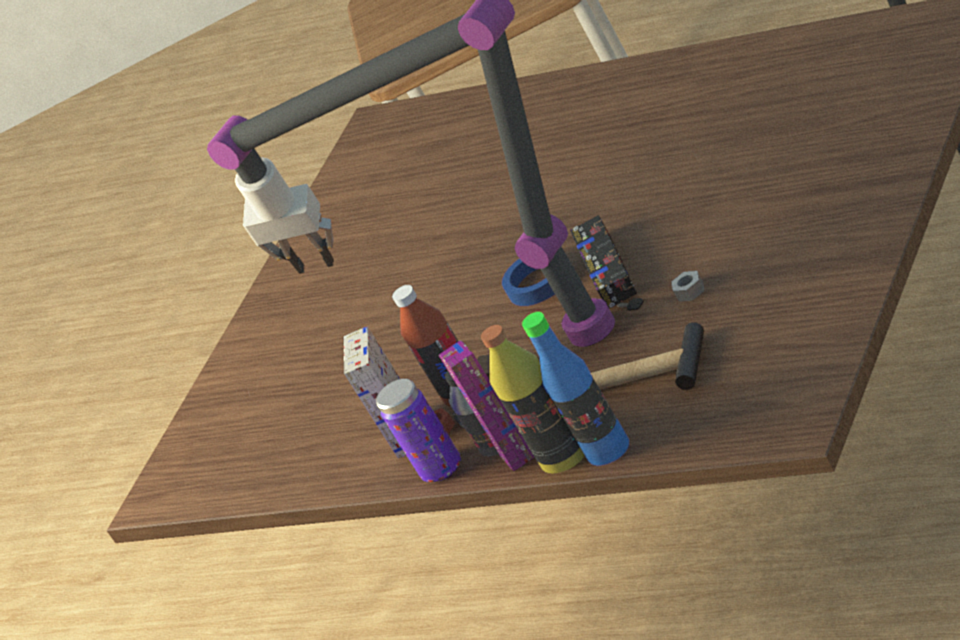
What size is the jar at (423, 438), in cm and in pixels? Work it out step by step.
Real span: about 15.1 cm
Edges: (389, 384), (447, 476)
Apparent span = sqrt((447 - 389)^2 + (476 - 384)^2) = 109 px
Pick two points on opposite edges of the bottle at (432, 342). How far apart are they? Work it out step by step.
Real span: about 6.2 cm
Edges: (413, 354), (451, 331)
Apparent span = sqrt((451 - 413)^2 + (354 - 331)^2) = 44 px
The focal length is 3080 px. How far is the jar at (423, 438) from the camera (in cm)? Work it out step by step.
Distance from the camera = focal length * real span / apparent span = 3080 * 15.1 / 109 = 426.7 cm
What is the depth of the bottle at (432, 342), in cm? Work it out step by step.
Distance from the camera = focal length * real span / apparent span = 3080 * 6.2 / 44 = 434.0 cm
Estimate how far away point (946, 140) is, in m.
4.249
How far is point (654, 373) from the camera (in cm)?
412.2
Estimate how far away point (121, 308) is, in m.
6.294
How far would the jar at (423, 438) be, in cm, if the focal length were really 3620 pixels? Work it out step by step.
Distance from the camera = focal length * real span / apparent span = 3620 * 15.1 / 109 = 501.5 cm
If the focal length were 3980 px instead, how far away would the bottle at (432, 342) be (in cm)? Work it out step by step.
Distance from the camera = focal length * real span / apparent span = 3980 * 6.2 / 44 = 560.8 cm
